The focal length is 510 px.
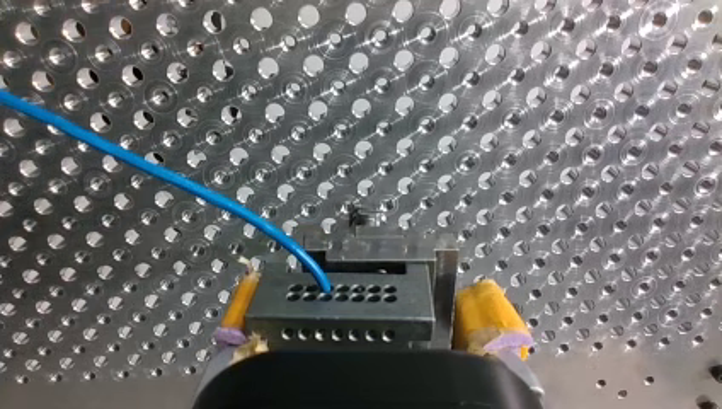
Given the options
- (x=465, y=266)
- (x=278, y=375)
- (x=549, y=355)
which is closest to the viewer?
(x=278, y=375)

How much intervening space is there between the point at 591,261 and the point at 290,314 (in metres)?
0.211

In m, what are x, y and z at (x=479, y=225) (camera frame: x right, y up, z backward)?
(0.060, -0.004, -0.266)

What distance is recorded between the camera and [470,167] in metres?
0.251

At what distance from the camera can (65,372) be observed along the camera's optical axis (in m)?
0.304

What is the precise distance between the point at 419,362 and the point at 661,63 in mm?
211

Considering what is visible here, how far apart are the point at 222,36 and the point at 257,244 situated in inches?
4.06

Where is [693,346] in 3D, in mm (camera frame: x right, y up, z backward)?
(197, -76, -306)

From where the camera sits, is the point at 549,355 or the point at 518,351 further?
the point at 549,355

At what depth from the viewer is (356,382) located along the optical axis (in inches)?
3.38

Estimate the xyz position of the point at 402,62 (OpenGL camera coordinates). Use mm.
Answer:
(18, 70, -228)

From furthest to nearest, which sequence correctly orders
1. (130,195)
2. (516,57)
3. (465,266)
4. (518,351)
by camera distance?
(465,266)
(130,195)
(516,57)
(518,351)

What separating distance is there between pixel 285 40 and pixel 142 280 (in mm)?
150

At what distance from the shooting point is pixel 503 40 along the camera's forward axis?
0.738ft

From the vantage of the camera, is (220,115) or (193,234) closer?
(220,115)

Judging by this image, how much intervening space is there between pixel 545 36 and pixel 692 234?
0.447 feet

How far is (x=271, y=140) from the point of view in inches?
9.58

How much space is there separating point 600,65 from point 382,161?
0.350ft

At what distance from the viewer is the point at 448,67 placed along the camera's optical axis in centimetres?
22.9

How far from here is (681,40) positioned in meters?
0.226

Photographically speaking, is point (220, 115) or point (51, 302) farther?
point (51, 302)

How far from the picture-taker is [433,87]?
0.234 meters

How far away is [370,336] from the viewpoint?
0.395 feet
